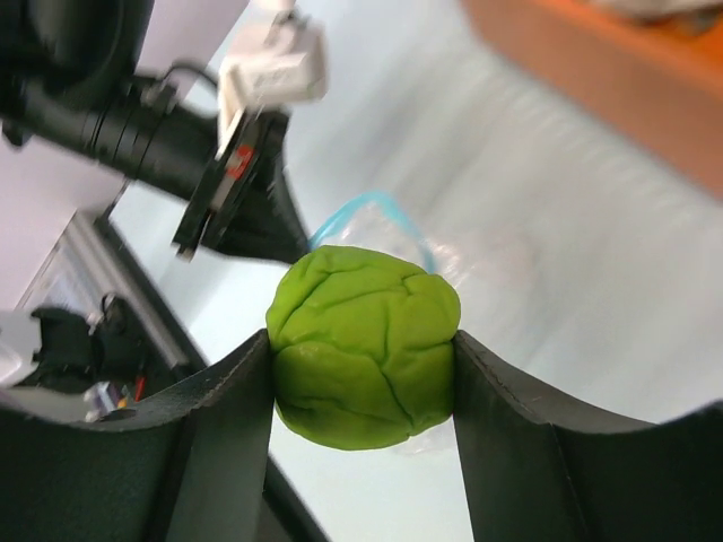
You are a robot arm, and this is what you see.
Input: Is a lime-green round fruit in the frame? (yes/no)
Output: Yes
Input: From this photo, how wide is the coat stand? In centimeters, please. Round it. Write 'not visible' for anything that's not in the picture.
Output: not visible
